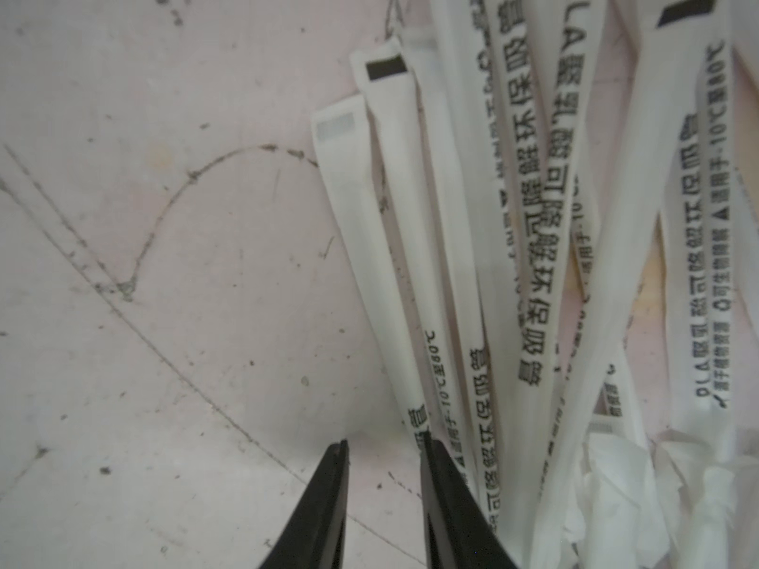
How does the arm need to move the fingertips, in the gripper frame, to reach the outermost straws at pixel x=365, y=209? Relative to the gripper's fingertips, the outermost straws at pixel x=365, y=209 is positioned 5 mm to the left, 65 mm up and 24 mm forward.
